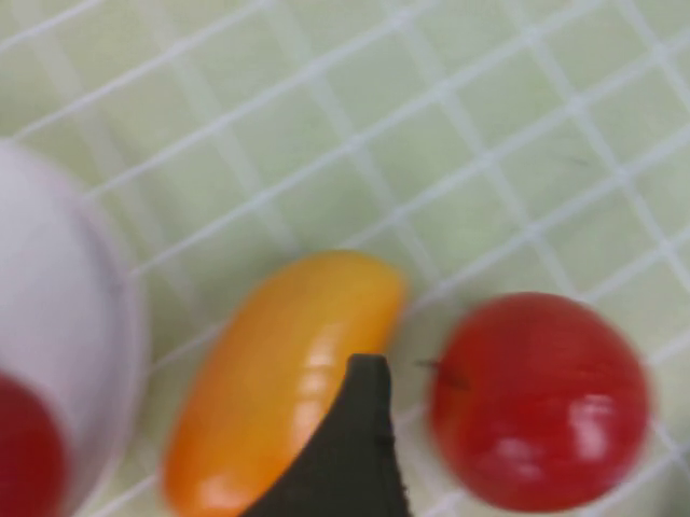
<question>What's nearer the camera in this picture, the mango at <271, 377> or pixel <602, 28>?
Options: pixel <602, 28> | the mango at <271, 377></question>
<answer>the mango at <271, 377></answer>
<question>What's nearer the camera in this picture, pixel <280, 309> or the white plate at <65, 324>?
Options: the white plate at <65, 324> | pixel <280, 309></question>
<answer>pixel <280, 309></answer>
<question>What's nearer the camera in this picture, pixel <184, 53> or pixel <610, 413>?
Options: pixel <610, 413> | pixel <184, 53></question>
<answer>pixel <610, 413></answer>
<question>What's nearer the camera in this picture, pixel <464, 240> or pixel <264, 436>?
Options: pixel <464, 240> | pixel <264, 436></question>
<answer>pixel <264, 436></answer>
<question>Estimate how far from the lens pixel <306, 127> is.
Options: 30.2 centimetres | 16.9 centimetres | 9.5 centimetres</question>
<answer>30.2 centimetres</answer>
